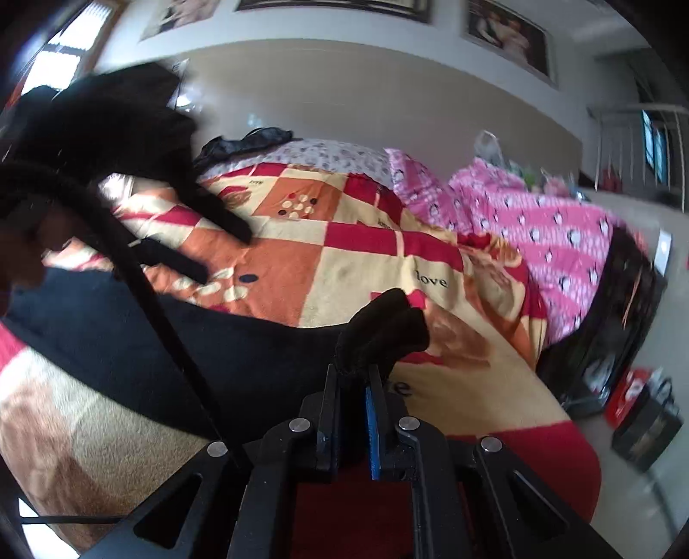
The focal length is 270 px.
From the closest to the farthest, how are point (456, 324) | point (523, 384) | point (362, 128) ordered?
point (523, 384) → point (456, 324) → point (362, 128)

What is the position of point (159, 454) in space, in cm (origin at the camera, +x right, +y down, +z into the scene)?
(-10.2, 8.2, 10.1)

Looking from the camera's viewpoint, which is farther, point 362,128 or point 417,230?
point 362,128

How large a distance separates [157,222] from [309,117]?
1.213 metres

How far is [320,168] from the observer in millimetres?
1035

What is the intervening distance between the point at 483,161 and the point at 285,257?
149.1 cm

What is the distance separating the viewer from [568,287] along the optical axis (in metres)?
0.585

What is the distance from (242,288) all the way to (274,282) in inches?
1.93

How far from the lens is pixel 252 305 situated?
28.0 centimetres

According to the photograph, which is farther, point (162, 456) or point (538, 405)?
point (538, 405)

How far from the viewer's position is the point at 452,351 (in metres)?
0.251

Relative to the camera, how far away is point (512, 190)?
885 mm

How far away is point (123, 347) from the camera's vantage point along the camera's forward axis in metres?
0.143

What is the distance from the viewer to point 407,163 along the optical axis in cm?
104.2

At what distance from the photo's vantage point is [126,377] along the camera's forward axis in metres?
0.126

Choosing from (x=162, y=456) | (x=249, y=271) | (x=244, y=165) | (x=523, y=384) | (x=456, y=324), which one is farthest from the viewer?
(x=244, y=165)

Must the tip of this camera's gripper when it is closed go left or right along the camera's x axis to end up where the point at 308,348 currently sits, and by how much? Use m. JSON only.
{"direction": "left", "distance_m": 0.029}

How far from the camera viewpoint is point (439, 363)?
228mm

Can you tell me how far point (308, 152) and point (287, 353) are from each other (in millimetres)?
1136

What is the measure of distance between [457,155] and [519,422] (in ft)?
5.360

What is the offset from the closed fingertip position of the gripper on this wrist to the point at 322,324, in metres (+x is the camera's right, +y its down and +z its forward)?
(-0.025, -0.016, 0.140)

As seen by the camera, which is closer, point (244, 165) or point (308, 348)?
point (308, 348)

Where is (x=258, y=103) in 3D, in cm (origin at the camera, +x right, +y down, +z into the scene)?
(-51.8, -118.8, 116.5)

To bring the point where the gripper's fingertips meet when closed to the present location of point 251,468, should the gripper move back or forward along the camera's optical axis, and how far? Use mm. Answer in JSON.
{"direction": "back", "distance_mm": 68}

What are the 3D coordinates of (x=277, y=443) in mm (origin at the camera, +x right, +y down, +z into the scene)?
(-20, 40, 68)

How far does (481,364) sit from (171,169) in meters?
0.284

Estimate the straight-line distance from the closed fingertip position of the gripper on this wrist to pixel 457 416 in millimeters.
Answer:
97
